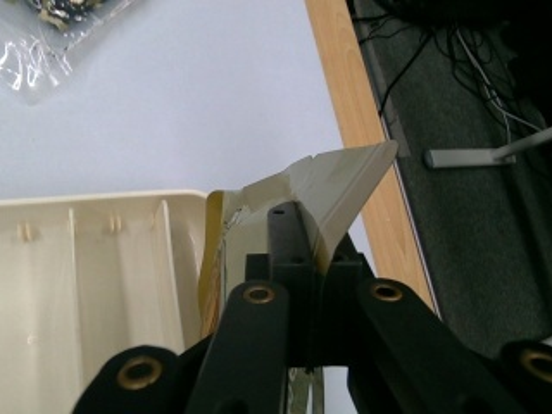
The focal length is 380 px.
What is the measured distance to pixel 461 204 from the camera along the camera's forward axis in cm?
143.6

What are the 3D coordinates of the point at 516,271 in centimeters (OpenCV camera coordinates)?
(94.4, 25.4, 148.4)

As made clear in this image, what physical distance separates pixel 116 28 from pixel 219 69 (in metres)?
0.085

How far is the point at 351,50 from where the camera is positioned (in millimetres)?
424

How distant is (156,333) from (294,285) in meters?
0.200

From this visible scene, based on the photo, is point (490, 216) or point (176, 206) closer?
point (176, 206)

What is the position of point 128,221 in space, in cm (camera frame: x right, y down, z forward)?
(-9.8, 1.0, 24.7)

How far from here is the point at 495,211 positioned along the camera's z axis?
151.4 centimetres

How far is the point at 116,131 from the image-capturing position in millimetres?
268

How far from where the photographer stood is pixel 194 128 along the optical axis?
295mm

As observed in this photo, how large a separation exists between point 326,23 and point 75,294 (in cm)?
35.7

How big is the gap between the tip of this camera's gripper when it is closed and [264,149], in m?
0.215

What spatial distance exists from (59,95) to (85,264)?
0.120m

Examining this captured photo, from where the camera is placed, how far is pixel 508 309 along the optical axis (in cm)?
141.3

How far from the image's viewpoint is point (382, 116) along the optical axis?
136.7 centimetres

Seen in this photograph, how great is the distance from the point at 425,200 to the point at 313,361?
1385 mm

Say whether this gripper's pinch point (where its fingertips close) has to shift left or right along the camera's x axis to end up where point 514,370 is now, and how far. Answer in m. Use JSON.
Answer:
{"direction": "right", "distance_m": 0.028}

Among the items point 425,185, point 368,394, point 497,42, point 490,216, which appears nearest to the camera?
point 368,394

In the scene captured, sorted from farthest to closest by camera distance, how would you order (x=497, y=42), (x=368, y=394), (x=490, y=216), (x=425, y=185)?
(x=497, y=42)
(x=490, y=216)
(x=425, y=185)
(x=368, y=394)

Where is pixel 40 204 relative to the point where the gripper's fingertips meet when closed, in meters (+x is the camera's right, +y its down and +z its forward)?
(-0.128, -0.008, 0.077)

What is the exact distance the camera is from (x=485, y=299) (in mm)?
1376

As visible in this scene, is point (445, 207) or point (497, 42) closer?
point (445, 207)

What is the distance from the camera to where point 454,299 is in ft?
4.305

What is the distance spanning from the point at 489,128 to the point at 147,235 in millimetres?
1739

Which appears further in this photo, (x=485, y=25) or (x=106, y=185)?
(x=485, y=25)

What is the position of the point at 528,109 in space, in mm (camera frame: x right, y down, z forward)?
(1188, -460, 1778)

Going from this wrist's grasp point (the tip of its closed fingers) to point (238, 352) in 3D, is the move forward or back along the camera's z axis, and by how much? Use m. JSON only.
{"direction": "back", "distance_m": 0.056}
